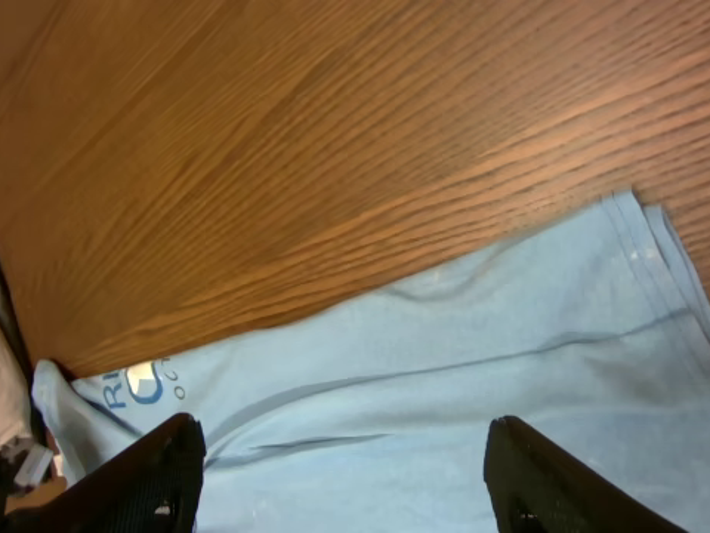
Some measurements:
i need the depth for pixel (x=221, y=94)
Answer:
41.0 cm or so.
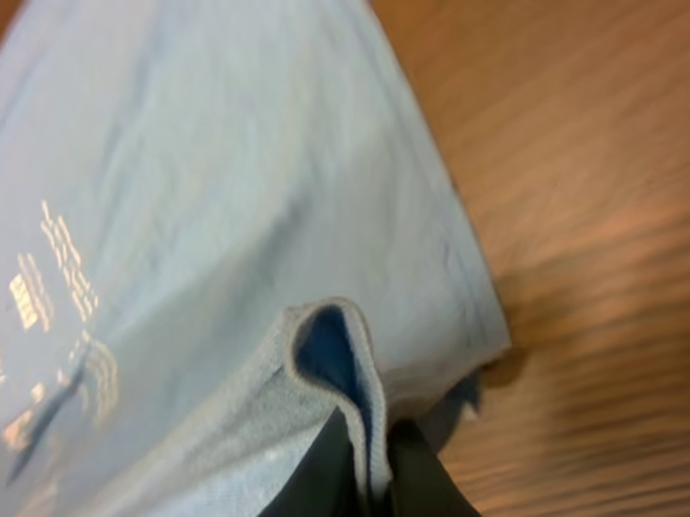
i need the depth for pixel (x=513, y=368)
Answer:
17.3 cm or so.
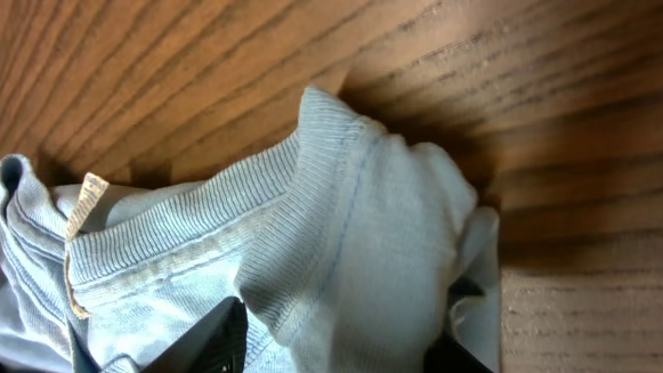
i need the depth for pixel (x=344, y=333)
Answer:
8.4 cm or so.
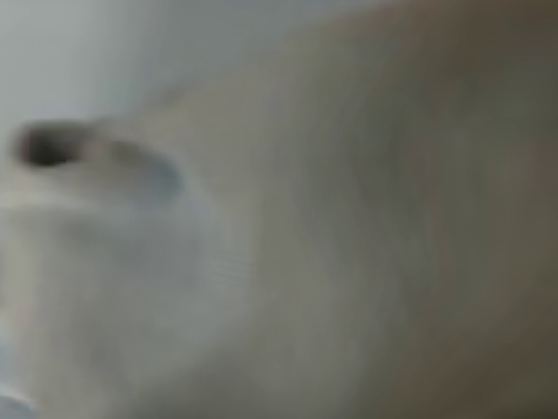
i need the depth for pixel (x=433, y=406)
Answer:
11.0 cm or so.
